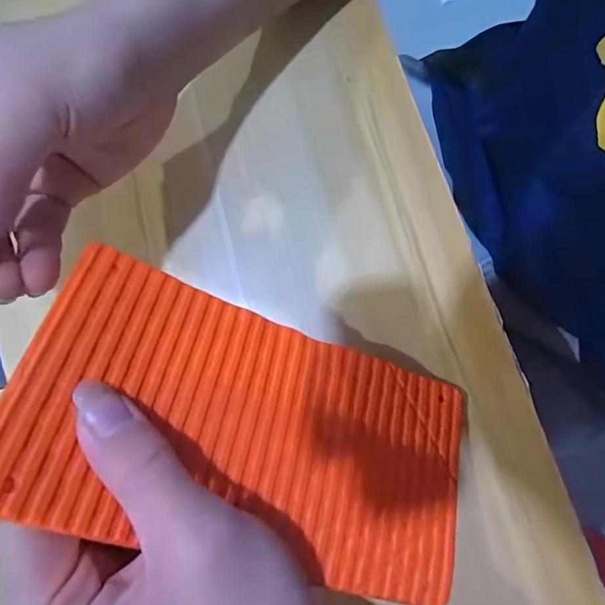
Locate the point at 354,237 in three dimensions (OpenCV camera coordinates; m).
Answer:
(0.031, -0.040, 0.270)

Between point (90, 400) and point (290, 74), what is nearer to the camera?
point (90, 400)

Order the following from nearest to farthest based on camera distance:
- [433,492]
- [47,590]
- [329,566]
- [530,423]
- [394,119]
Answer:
[47,590], [329,566], [433,492], [530,423], [394,119]

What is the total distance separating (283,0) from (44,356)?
0.231 m

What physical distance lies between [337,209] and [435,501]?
0.542 feet

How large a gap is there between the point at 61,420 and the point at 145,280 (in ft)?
0.200

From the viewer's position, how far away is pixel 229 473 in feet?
0.605

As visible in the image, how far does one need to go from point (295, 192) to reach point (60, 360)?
0.164 m

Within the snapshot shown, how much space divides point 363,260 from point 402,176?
60 millimetres

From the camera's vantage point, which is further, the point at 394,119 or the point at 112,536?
the point at 394,119

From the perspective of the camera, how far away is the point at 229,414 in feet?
0.636

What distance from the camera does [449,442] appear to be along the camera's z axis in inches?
9.17

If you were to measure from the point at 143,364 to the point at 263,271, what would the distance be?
0.099 meters

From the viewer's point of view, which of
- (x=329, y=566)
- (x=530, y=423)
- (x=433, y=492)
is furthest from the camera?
(x=530, y=423)

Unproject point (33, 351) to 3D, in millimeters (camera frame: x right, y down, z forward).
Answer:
(-92, 16, 161)

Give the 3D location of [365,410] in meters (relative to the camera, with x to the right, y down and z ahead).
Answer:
(0.031, 0.051, 0.222)

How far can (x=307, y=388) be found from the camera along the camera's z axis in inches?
8.42

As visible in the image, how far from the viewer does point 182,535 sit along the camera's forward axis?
0.459ft

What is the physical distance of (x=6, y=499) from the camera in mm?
140

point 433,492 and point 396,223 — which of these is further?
point 396,223

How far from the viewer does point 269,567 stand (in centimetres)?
15.2

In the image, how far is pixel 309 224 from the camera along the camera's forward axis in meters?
0.273

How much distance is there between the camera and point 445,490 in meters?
0.223
